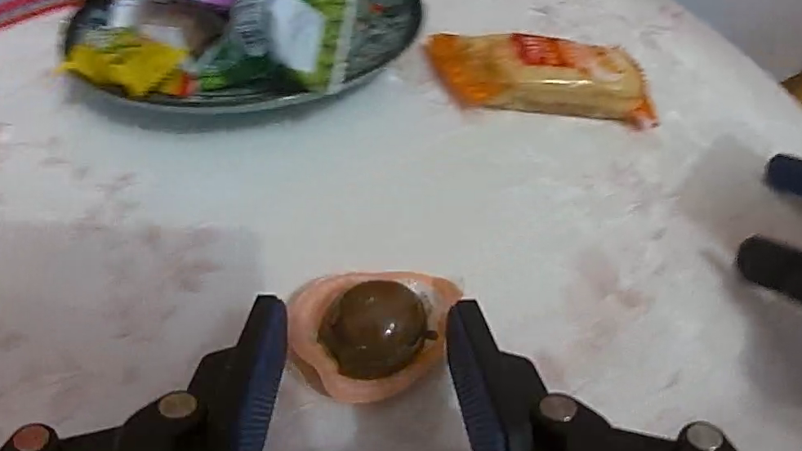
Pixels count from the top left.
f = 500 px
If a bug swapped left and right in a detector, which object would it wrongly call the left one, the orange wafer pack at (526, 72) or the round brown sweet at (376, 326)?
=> the orange wafer pack
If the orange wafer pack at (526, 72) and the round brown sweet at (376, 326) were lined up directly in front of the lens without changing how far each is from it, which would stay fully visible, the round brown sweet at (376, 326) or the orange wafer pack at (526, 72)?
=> the round brown sweet
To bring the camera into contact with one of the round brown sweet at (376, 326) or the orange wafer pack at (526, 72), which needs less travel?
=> the round brown sweet
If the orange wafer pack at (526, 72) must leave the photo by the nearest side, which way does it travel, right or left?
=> right
